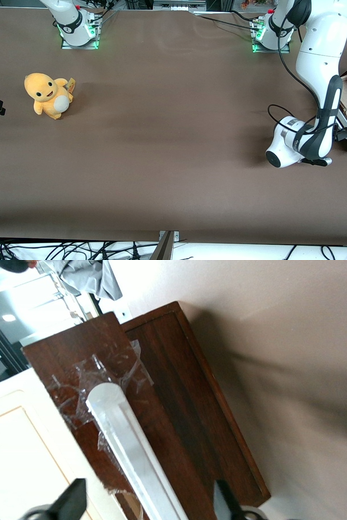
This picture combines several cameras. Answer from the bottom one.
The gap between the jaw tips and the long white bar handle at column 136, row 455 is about 0.7 inches.
